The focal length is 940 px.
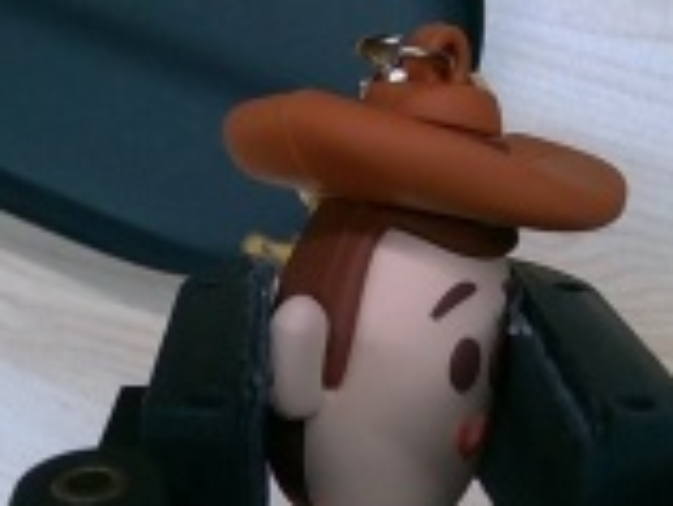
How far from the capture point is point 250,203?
29.9 cm

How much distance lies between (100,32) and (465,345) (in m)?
0.239

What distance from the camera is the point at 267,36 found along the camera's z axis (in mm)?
300

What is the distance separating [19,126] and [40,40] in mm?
28

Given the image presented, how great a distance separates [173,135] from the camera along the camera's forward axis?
0.982ft

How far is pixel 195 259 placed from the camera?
297 mm

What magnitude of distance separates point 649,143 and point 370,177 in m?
0.236

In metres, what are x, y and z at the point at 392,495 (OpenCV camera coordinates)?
(0.005, 0.024, 0.092)

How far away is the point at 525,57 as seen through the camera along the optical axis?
303 mm

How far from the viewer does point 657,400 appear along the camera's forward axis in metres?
0.077

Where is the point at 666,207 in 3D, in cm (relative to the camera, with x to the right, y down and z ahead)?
(10.5, -1.4, 30.1)

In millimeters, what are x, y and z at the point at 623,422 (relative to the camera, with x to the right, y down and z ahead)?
(23, 14, 74)

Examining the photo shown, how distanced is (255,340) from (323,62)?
0.220 m

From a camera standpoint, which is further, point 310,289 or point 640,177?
point 640,177

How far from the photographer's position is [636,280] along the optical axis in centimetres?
30.0

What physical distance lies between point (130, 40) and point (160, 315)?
8.8 centimetres

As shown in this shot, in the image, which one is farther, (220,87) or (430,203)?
(220,87)

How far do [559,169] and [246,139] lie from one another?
31 millimetres

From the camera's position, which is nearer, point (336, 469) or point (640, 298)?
point (336, 469)

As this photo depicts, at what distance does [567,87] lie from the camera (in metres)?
0.303

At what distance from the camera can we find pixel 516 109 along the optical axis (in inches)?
11.91
